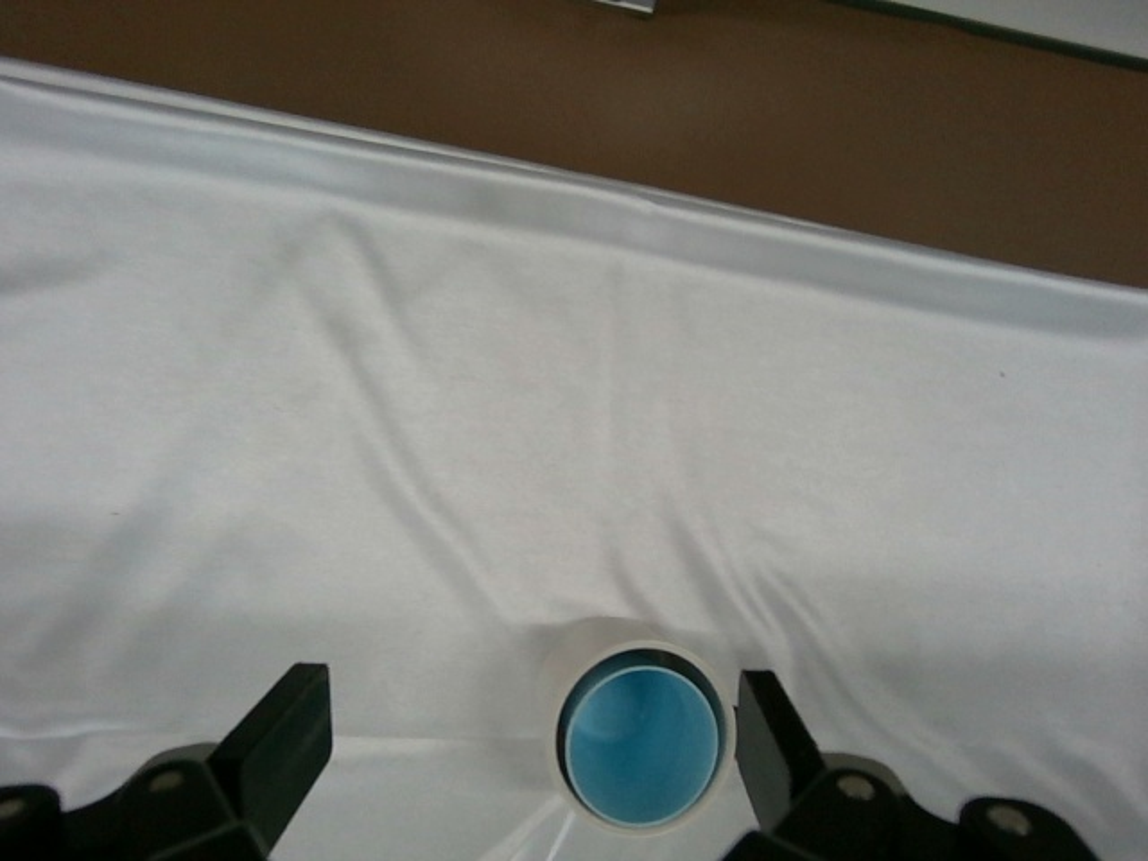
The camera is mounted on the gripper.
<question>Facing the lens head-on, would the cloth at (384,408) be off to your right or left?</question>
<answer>Right.</answer>
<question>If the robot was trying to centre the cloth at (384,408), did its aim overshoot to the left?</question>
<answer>No.</answer>
